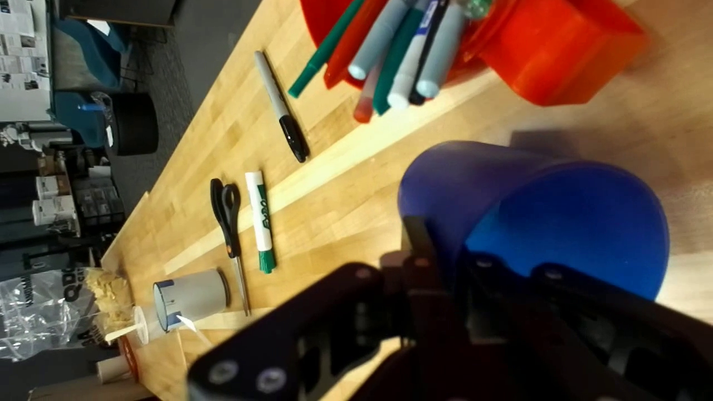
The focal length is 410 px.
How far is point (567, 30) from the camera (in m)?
0.135
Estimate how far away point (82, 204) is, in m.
5.139
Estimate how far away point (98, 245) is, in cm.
512.0
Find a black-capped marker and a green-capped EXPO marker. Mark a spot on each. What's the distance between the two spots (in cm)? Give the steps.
Black-capped marker: pixel (281, 108), depth ≈ 39.9 cm
Green-capped EXPO marker: pixel (259, 216), depth ≈ 46.5 cm
Offset in the image plane ≈ 11.4 cm
Depth offset = 46.5 − 39.9 = 6.6 cm
Distance = √(offset in the image plane² + depth offset²) = √(11.4² + 6.6²) = 13.2 cm
